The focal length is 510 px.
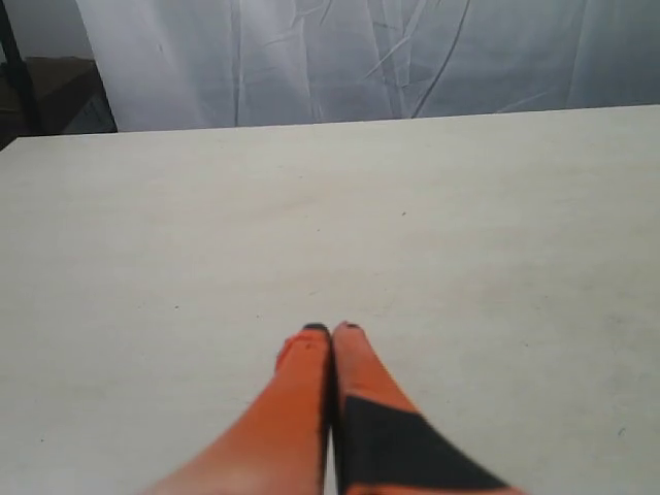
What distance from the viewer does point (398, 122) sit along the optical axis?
67.8 centimetres

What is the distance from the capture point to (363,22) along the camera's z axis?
2.442 feet

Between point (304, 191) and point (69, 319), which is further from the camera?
point (304, 191)

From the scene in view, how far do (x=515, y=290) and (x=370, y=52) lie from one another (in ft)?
1.624

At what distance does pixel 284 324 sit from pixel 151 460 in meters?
0.122

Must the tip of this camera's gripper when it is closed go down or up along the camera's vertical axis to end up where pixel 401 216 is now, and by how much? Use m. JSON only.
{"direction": "up", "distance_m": 0.040}

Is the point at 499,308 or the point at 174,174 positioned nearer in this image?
the point at 499,308

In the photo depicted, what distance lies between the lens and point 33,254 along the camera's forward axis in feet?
1.513

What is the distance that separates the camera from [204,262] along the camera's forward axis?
43.9cm

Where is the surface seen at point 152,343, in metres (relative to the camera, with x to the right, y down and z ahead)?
(-0.125, 0.085, 0.362)

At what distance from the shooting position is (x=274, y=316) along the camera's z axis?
0.379 m

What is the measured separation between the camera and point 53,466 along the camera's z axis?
0.288 meters

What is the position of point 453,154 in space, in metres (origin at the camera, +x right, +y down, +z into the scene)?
(0.144, -0.081, 0.587)

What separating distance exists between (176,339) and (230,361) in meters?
0.047

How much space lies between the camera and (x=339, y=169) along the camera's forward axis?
1.869ft

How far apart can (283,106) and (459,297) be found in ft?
1.681

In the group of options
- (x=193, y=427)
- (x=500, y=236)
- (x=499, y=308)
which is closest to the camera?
(x=193, y=427)

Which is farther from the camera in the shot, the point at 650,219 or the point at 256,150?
the point at 256,150

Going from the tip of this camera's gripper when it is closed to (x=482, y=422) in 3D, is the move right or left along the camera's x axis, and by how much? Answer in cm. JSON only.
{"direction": "right", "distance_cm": 8.8}

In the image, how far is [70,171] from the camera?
59.9 centimetres

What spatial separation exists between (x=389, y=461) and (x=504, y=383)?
28.1 centimetres

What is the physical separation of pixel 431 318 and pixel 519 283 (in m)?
0.081

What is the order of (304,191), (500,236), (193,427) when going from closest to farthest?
(193,427), (500,236), (304,191)

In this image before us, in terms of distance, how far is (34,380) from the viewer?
0.340 m

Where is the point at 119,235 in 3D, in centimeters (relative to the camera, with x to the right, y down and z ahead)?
(-19.7, 1.0, 48.0)

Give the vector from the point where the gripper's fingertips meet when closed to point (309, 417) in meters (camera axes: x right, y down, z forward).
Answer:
(-0.004, -0.003, -0.042)

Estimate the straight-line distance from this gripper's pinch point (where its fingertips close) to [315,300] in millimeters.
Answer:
273
